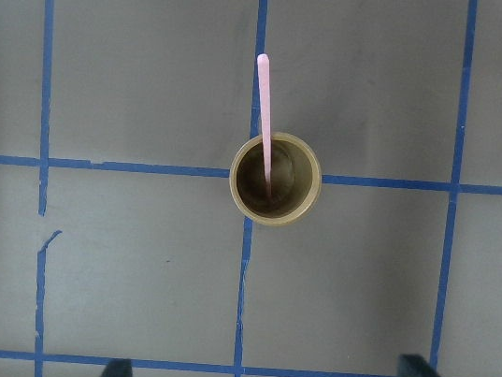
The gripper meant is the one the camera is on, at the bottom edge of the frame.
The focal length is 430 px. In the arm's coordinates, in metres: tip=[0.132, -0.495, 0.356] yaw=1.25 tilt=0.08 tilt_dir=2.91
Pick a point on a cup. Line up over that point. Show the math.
Cup: at (248, 179)
Going straight down, the gripper lands at: (243, 249)
Offset right in the image ≈ 0.007 m
Offset up in the image ≈ 0.083 m
Image right, in the arm's axes = (cos(yaw), sin(yaw)) = (cos(1.25), sin(1.25)) = (0.315, 0.949)
Image up, in the arm's axes = (-sin(yaw), cos(yaw)) = (-0.949, 0.315)
Move = offset right × image right + offset up × image up = 0.007 × (0.315, 0.949) + 0.083 × (-0.949, 0.315) = (-0.077, 0.033) m
Target = tip + move = (0.132, -0.495) + (-0.077, 0.033) = (0.055, -0.462) m
Length of the move = √((-0.077)² + 0.033²) = 0.084 m
Lined up already (within 0.02 m)? 0.084 ≥ 0.02, so no
